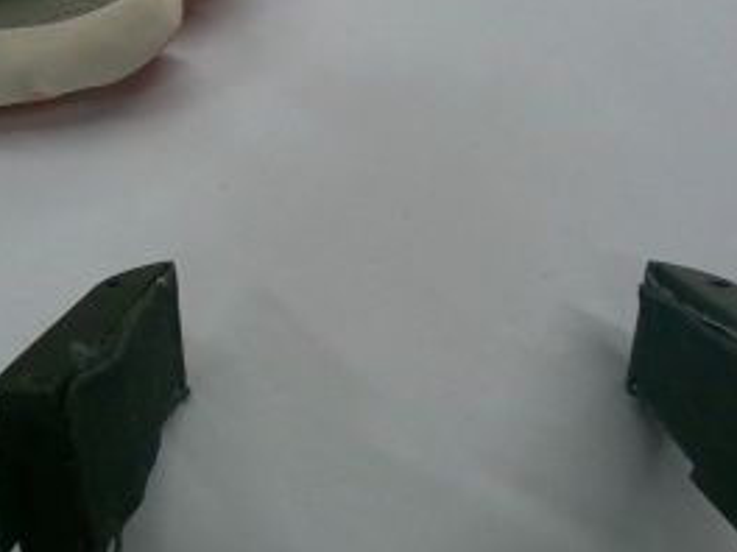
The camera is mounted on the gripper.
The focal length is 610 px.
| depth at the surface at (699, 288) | 0.081 m |
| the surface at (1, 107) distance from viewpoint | 0.133 m |
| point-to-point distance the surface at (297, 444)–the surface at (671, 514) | 0.062 m |
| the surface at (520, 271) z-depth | 0.118 m |
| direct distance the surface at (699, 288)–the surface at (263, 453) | 0.070 m |
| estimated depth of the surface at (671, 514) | 0.099 m |
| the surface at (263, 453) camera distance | 0.101 m |
